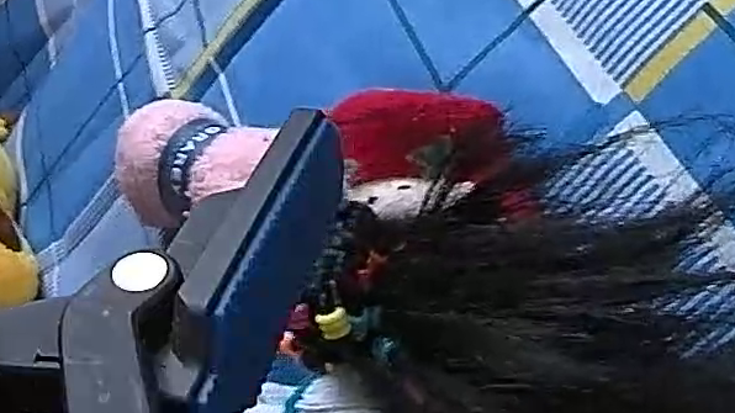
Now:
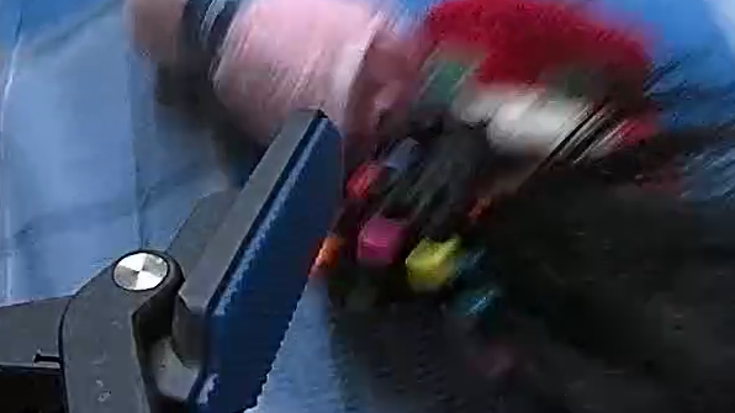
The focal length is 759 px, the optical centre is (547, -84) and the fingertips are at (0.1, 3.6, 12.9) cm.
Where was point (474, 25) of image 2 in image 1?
[357, 126]
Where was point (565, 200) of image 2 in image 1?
[443, 246]
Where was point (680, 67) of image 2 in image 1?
[529, 114]
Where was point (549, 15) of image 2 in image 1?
[411, 103]
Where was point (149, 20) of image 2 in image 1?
[136, 189]
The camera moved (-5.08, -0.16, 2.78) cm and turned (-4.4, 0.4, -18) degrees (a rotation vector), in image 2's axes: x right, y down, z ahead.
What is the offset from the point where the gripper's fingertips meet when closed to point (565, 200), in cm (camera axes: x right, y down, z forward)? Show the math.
Match in image 1: (443, 246)
Lens distortion: too large to triangulate
Depth ≈ 13.5 cm
Right of the camera ≈ 0.3 cm
Down from the camera ≈ 5.3 cm
From the fingertips = (right, down, depth) - fingertips = (0.3, 5.3, 13.5) - (0.1, 3.6, 12.9) = (0.2, 1.7, 0.6) cm
Would closing now pinch that exact spot? maybe
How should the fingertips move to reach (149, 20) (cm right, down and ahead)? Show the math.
Match in image 1: (136, 189)
Lens distortion: too large to triangulate
Depth ≈ 23.2 cm
Right of the camera ≈ -13.6 cm
Down from the camera ≈ 3.5 cm
From the fingertips = (right, down, depth) - fingertips = (-13.6, 3.5, 23.2) - (0.1, 3.6, 12.9) = (-13.7, -0.1, 10.3) cm
Would closing now pinch that exact spot? no
